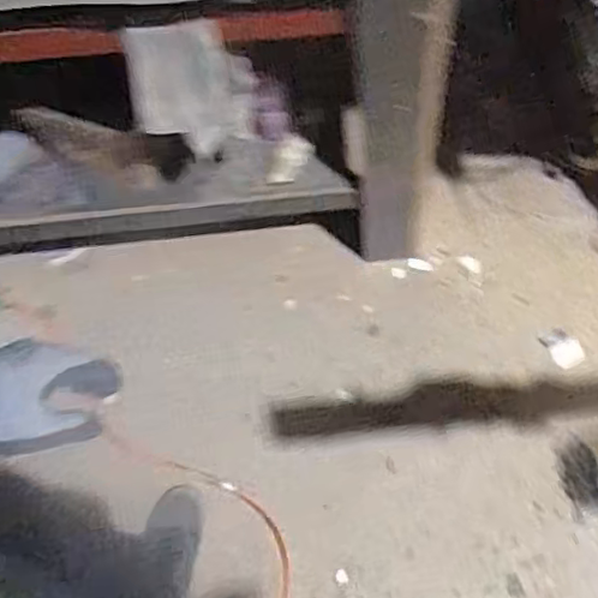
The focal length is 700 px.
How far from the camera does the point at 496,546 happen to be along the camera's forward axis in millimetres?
1357

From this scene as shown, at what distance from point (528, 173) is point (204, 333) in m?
0.80

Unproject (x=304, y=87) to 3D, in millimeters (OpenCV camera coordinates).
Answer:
(11, -361, 1163)

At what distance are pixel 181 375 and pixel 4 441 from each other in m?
0.98

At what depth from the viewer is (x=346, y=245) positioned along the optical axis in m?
1.54

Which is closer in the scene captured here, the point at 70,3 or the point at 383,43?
the point at 70,3

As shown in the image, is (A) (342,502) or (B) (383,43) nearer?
(B) (383,43)

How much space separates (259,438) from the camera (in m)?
1.50

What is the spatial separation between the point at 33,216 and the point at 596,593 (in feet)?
4.07

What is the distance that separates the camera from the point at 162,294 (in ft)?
5.10

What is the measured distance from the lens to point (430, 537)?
139.3 cm

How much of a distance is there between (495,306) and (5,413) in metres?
1.15

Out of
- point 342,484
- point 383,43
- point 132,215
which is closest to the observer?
point 383,43

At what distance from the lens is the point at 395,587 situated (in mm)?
1363

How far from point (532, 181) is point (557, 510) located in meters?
0.69

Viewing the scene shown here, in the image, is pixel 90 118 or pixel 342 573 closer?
pixel 90 118

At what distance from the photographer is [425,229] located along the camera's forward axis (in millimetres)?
1531

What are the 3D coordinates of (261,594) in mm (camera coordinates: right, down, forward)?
(-59, 530, 1363)

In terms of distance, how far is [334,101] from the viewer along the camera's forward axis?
3.907ft

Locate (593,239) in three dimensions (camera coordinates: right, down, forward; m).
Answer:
(0.651, -0.130, 1.470)

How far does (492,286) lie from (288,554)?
677mm

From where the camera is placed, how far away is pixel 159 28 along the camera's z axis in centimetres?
84.0

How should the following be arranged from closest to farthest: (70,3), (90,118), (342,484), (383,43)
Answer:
(70,3) → (383,43) → (90,118) → (342,484)
